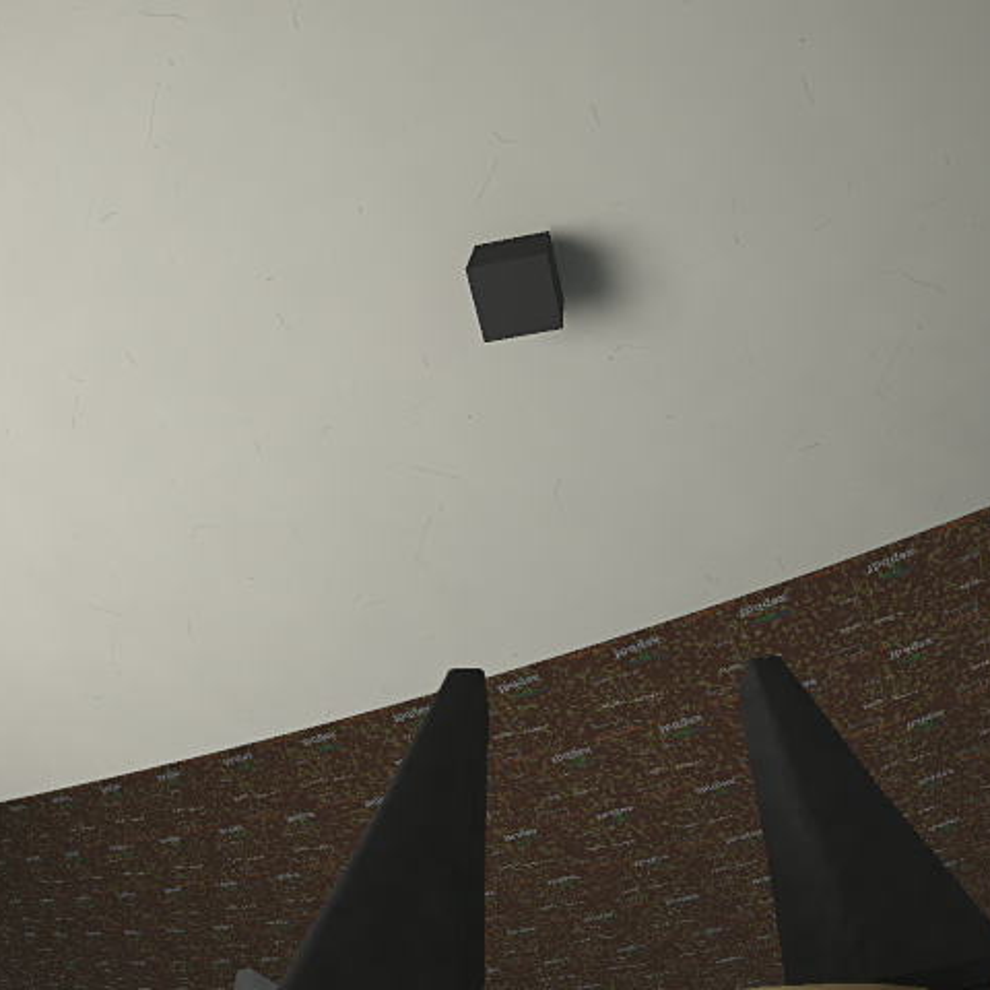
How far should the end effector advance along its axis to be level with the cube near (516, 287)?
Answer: Around 182 millimetres forward.
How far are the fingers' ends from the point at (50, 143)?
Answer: The fingertips are 318 millimetres from the point at (50, 143).
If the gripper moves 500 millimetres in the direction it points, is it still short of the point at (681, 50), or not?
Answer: no
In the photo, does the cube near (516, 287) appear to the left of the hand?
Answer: yes
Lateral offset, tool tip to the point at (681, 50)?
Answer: Looks like 39 millimetres right.
